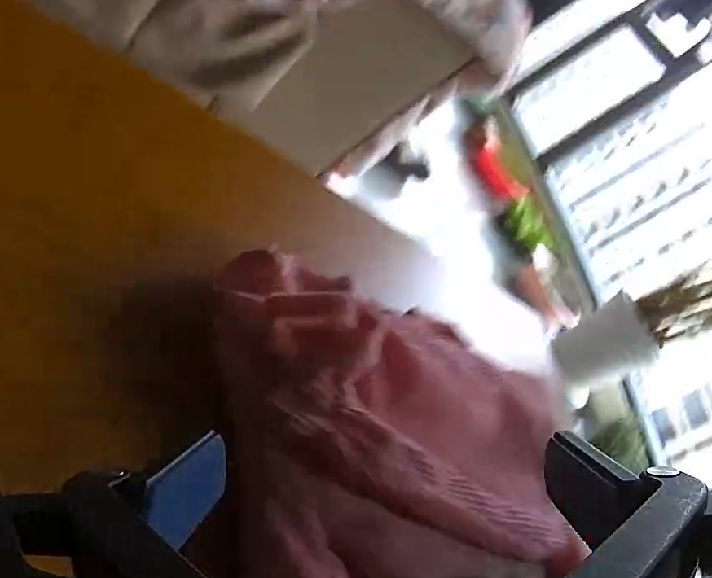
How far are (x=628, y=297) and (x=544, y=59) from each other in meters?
2.045

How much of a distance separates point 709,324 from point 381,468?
2.009m

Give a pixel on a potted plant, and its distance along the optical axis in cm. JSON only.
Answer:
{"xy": [611, 338], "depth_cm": 193.3}

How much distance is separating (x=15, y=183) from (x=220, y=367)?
0.112 m

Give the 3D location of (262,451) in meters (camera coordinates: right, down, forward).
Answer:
(-0.035, 0.060, 0.219)

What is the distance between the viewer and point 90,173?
0.249m

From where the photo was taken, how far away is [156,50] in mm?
780

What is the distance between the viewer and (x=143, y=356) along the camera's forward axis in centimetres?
22.9

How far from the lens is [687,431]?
76.94 inches

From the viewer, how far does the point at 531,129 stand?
326.5cm

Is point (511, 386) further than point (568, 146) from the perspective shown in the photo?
No

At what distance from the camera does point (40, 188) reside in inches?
8.82

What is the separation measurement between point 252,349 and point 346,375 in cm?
3.7

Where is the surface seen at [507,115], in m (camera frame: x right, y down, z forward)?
(0.845, -0.984, 3.286)

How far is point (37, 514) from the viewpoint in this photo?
8.3 centimetres

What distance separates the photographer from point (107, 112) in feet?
0.903

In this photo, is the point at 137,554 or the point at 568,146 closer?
the point at 137,554

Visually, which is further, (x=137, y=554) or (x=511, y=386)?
(x=511, y=386)
